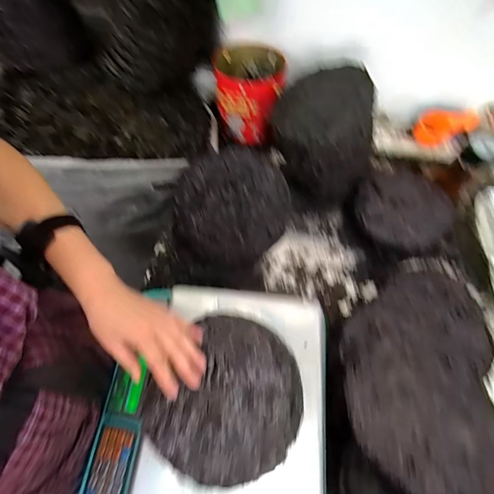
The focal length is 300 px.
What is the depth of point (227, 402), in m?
0.371
